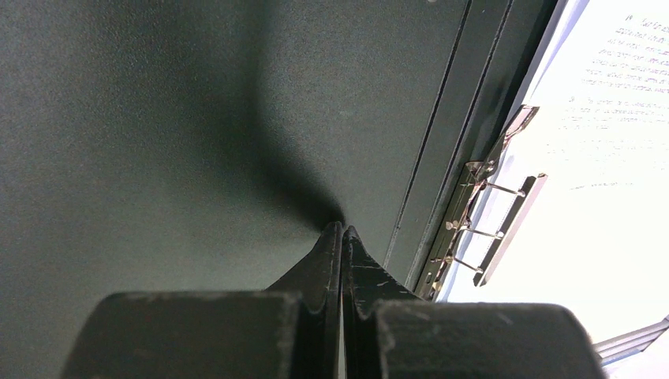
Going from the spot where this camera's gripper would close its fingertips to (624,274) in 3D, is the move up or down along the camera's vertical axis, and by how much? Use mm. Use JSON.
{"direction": "down", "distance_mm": 65}

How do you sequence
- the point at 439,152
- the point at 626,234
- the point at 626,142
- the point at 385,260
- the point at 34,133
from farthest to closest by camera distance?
the point at 626,234 → the point at 626,142 → the point at 385,260 → the point at 439,152 → the point at 34,133

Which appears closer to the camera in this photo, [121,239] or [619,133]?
[121,239]

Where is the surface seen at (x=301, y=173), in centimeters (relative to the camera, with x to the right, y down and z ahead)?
(-1.4, -0.6, 12.8)

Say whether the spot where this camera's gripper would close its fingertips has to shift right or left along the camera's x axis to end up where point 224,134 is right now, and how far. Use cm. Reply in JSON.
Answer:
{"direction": "left", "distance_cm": 3.7}

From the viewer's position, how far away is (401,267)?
0.609 feet

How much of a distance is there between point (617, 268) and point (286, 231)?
336 millimetres

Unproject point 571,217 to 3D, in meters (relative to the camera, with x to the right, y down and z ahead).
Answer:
(0.154, 0.019, 0.225)

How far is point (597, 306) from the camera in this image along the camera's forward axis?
1.176 ft

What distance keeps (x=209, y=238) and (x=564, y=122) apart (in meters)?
0.173

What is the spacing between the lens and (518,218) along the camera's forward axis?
0.158 m

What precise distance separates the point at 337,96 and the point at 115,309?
0.317 feet

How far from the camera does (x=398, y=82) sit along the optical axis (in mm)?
123

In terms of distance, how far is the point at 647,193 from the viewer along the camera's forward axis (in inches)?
9.85

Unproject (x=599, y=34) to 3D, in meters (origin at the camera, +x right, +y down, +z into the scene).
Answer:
(0.111, -0.066, 0.144)

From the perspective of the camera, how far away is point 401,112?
0.429 ft

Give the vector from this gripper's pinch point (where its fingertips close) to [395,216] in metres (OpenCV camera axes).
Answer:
(0.026, -0.006, 0.012)

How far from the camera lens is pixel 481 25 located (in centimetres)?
12.4

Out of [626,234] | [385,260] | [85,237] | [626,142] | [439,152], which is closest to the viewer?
[85,237]

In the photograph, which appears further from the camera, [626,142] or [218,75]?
[626,142]

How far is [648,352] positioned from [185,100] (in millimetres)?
858

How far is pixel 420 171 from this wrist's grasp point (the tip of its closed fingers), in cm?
4.5

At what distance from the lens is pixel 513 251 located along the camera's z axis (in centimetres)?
21.7

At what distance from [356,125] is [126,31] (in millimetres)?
75

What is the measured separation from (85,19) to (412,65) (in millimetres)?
96

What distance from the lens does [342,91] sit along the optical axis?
117 millimetres
